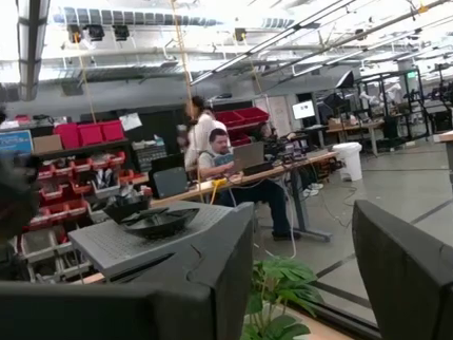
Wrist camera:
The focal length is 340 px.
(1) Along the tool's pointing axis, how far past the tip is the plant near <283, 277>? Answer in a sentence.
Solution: Along where the gripper points, the separation between its tips and the plant near <283, 277> is 19.8 centimeters.
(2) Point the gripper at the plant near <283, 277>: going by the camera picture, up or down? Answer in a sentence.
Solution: To point right at the plant near <283, 277>, the image-frame shift for the gripper is down.
